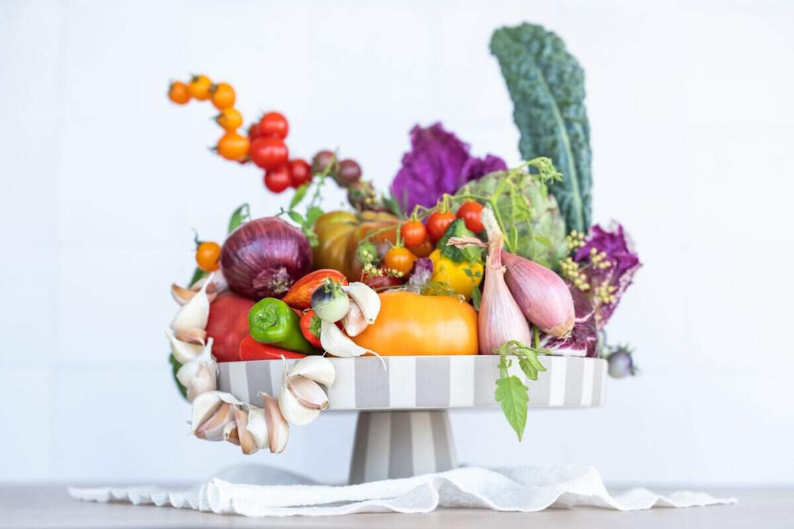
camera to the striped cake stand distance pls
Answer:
99.7cm.
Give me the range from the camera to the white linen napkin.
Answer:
102.9cm.
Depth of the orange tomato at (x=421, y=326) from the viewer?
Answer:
100.9cm.
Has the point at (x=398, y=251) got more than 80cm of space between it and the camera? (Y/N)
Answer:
Y.
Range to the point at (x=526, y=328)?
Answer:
103.2cm.
